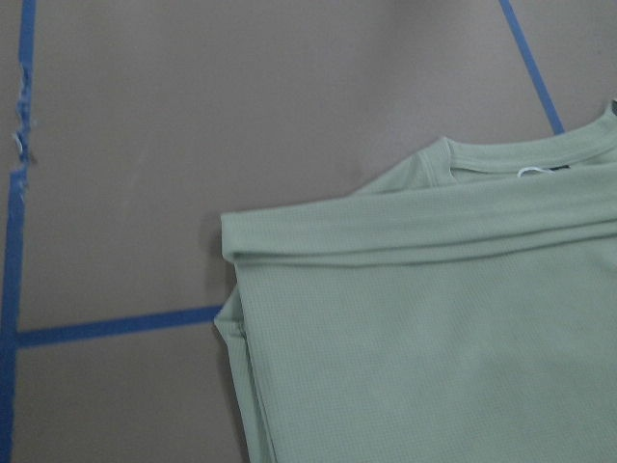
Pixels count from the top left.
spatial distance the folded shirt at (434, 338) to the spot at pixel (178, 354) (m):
0.16
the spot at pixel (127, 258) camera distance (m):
0.28
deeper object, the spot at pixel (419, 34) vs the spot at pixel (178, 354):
spot at pixel (419, 34)
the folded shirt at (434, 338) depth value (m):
0.28
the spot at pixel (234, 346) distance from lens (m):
0.27
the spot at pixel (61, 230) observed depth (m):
0.28
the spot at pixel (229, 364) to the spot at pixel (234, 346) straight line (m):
0.01
